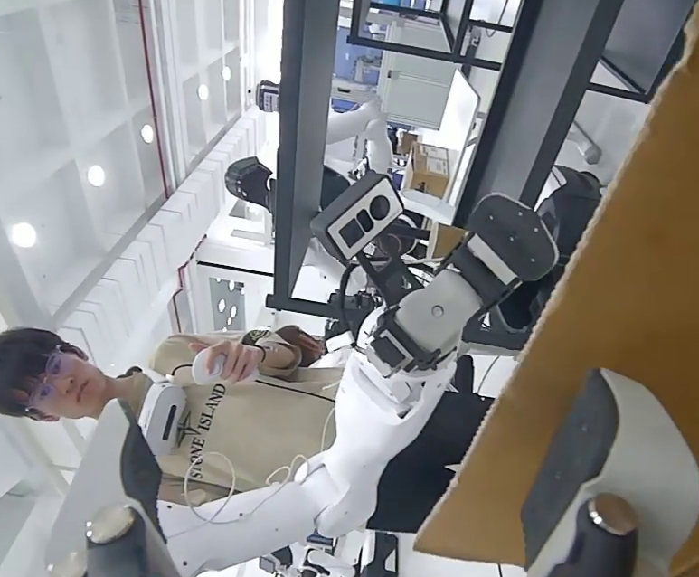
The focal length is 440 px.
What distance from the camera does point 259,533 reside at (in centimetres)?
50.6

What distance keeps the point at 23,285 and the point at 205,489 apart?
3994 millimetres

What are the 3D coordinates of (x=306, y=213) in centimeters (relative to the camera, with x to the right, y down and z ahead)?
(-7.6, -11.6, 76.1)

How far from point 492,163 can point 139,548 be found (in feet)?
2.543

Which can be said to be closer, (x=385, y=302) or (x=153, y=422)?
(x=385, y=302)

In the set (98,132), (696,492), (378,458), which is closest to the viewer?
(696,492)

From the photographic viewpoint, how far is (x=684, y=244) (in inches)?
3.37

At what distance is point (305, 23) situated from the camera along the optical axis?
0.544 metres

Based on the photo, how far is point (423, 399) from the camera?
1.433ft

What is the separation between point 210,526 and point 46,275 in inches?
177.61

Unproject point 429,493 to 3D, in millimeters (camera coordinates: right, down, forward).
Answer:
(165, 443, 875)

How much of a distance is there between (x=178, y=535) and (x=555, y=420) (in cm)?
50.9

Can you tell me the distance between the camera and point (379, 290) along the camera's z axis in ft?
1.162

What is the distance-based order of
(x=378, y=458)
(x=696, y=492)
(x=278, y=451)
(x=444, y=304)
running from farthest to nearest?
(x=278, y=451)
(x=378, y=458)
(x=444, y=304)
(x=696, y=492)

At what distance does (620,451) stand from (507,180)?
62.3 centimetres

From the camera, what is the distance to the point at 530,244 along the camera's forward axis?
266 millimetres

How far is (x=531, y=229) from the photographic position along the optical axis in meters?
0.262

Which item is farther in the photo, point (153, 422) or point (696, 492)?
point (153, 422)

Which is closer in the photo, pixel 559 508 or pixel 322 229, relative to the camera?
pixel 559 508

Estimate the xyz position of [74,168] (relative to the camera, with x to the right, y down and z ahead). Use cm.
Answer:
(-263.7, -111.4, 440.0)

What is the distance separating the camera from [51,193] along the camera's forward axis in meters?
4.158

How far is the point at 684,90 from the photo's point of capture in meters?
0.073

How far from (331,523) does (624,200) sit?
0.563 meters
